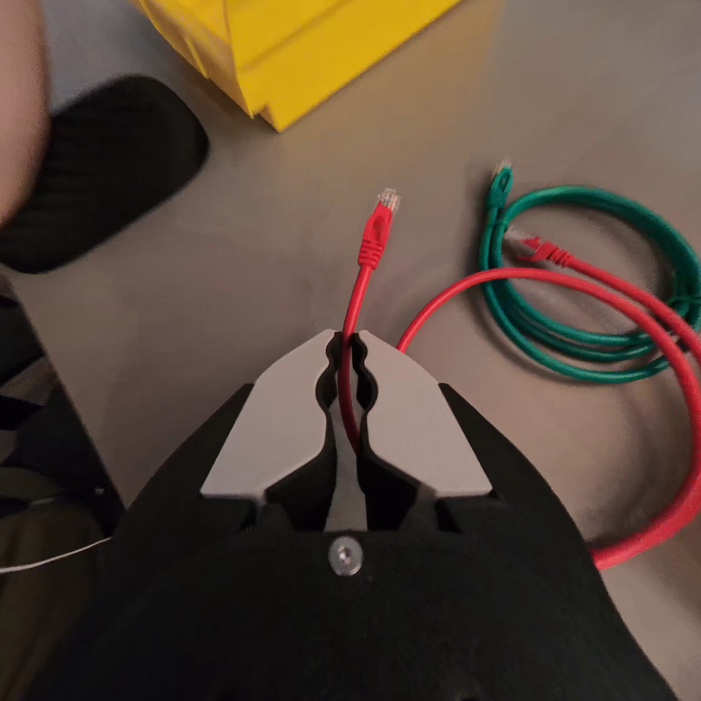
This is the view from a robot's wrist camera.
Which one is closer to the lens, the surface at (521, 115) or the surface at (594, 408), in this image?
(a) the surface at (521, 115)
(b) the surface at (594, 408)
b
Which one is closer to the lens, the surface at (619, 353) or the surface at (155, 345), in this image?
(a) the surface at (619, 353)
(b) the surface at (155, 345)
a
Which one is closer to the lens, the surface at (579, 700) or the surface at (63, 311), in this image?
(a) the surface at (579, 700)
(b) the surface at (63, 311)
a
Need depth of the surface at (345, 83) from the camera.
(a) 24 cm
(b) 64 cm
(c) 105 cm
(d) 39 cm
a
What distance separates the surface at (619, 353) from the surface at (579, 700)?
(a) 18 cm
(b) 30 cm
a
